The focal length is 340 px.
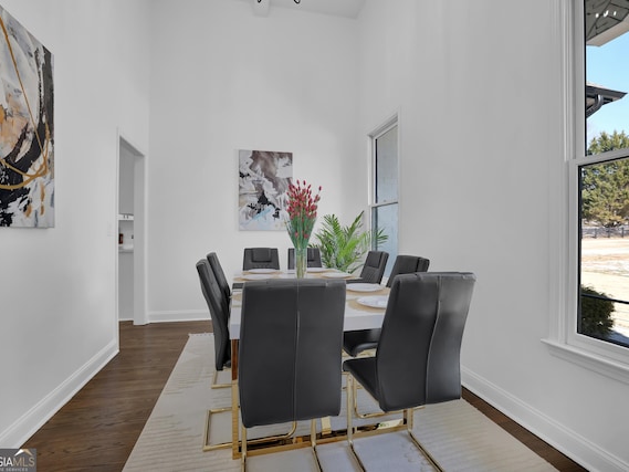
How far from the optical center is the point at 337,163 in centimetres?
500

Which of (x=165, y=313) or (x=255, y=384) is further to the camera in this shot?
(x=165, y=313)

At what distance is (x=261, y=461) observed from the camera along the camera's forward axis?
1694 mm

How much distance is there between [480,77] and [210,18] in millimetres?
3768

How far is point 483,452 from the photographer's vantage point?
174cm

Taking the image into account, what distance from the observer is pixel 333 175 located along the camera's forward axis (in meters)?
4.98

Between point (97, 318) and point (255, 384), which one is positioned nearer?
point (255, 384)

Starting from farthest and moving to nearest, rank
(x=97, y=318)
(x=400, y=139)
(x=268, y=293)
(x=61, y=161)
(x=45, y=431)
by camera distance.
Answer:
(x=400, y=139) → (x=97, y=318) → (x=61, y=161) → (x=45, y=431) → (x=268, y=293)

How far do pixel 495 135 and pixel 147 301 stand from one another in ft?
13.9

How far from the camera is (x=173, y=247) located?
4497 millimetres

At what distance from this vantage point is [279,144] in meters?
4.79

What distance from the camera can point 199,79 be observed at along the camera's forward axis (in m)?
4.57

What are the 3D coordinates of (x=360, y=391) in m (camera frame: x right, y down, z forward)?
(0.33, 1.11, 2.44)

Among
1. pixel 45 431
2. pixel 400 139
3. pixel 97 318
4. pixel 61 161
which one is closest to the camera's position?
pixel 45 431

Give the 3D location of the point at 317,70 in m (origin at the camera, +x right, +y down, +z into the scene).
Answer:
(0.05, -2.37, 4.93)

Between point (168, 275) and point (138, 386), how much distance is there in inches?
82.0

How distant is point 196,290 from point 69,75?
2806mm

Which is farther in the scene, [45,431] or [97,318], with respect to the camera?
[97,318]

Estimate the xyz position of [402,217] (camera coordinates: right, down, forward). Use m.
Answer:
(0.93, -0.20, 3.61)

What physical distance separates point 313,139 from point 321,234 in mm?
1360

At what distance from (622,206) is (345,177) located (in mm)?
3617

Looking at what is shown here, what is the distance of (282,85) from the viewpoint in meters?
4.80

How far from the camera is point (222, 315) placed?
73.4 inches
